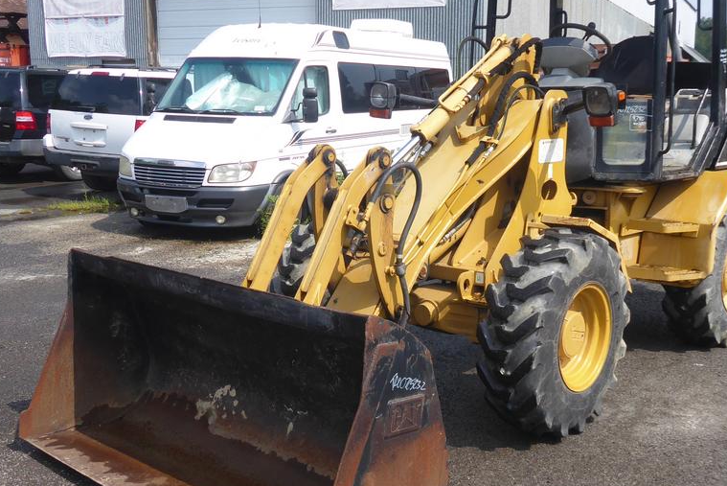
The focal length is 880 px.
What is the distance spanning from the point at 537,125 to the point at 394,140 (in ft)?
24.4

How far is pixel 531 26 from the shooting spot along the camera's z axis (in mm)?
9997

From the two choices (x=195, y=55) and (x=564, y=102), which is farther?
(x=195, y=55)

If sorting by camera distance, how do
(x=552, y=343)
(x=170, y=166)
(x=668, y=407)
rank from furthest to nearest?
(x=170, y=166) > (x=668, y=407) > (x=552, y=343)

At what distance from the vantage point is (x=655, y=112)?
17.7 ft

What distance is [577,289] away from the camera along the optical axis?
4.48 meters

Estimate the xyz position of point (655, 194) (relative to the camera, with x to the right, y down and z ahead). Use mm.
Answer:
(2061, -345, 6110)

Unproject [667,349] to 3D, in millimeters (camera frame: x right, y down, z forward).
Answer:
(2269, 794, 6460)

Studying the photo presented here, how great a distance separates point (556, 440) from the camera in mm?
4677

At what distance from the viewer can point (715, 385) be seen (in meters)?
5.68

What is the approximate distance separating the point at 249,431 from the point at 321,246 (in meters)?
0.96

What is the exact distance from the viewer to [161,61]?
23.4 metres

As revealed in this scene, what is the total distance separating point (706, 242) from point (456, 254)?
1.92 m

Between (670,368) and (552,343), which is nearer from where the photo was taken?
(552,343)

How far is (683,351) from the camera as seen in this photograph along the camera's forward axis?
641cm

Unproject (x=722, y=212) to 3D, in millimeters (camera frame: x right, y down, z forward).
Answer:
(2438, -208, 5856)

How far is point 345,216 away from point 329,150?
26.1 inches

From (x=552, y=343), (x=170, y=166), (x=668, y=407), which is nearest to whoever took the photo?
(x=552, y=343)

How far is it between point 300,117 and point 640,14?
617 inches

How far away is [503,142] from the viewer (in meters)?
4.87

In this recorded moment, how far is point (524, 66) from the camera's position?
536 centimetres

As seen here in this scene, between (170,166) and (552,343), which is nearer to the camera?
(552,343)

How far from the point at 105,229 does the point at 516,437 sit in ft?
27.0
